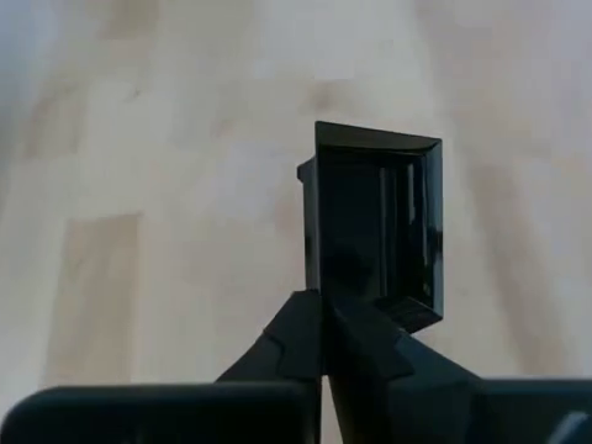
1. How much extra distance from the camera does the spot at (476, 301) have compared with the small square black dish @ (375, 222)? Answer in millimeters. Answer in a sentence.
Along the optical axis, the spot at (476, 301) is offset behind the small square black dish @ (375, 222) by 72 millimetres.
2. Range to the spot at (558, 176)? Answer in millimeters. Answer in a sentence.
Relative to the camera, the spot at (558, 176) sits at a depth of 224 millimetres.
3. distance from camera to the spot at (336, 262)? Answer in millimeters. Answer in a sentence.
Along the camera's viewing axis, the spot at (336, 262) is 122 millimetres out.
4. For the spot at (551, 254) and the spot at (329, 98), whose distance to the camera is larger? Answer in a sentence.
Of the spot at (551, 254) and the spot at (329, 98), the more remote from the camera is the spot at (329, 98).
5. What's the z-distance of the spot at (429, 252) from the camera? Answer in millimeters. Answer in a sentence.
Looking through the camera, the spot at (429, 252) is about 129 millimetres away.
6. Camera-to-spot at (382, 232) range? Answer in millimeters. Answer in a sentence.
The camera is separated from the spot at (382, 232) by 129 millimetres.
